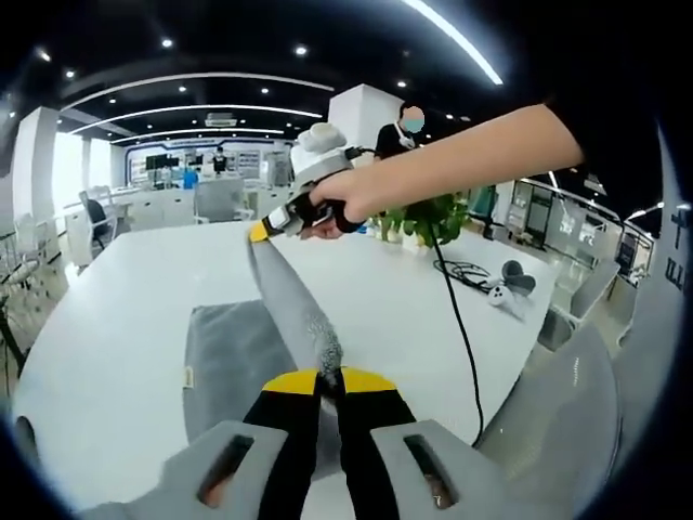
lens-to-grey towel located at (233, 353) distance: 0.30 m
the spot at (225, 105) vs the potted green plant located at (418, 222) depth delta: 3.14 m
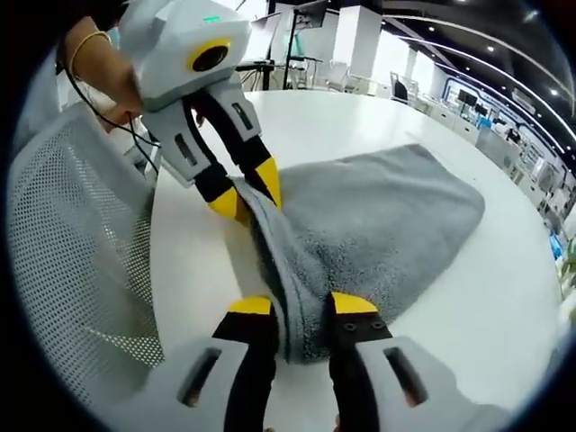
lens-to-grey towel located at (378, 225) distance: 0.16 m
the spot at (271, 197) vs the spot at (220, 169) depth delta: 0.03 m
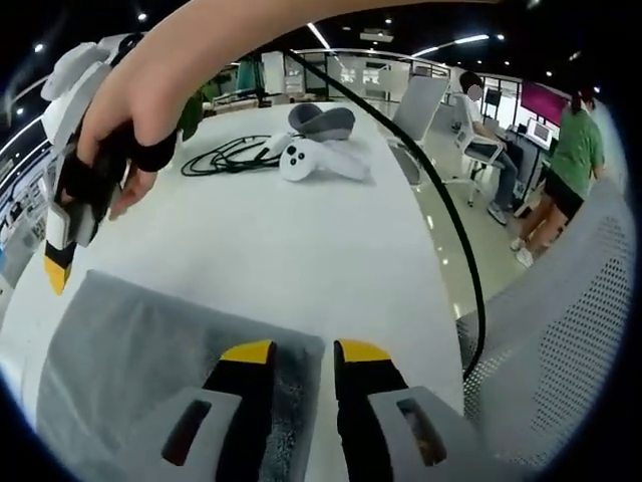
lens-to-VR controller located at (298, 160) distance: 0.29 m
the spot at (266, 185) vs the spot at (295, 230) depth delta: 0.08 m
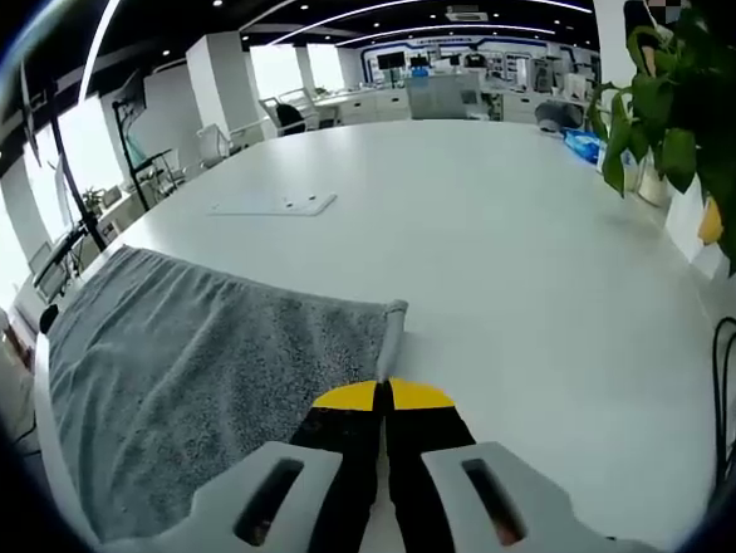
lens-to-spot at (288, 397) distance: 0.14 m
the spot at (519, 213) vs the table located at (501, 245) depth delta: 0.03 m
